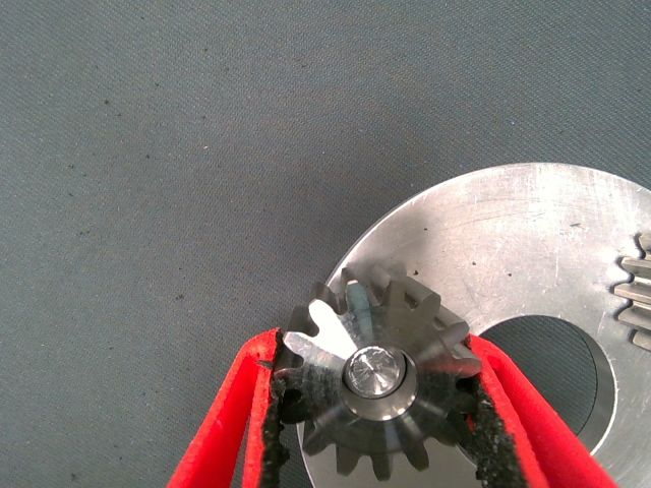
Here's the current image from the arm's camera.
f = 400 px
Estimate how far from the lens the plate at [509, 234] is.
Close to 0.109 m.

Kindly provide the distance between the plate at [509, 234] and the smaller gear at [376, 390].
I get 0.060 m.

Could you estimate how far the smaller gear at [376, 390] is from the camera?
Approximately 0.078 m.

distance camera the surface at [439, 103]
Depth: 0.118 m.

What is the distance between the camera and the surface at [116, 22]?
Close to 0.112 m.

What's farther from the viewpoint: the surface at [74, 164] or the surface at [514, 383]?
The farther one is the surface at [74, 164].

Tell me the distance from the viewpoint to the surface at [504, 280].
0.112 m, roughly.

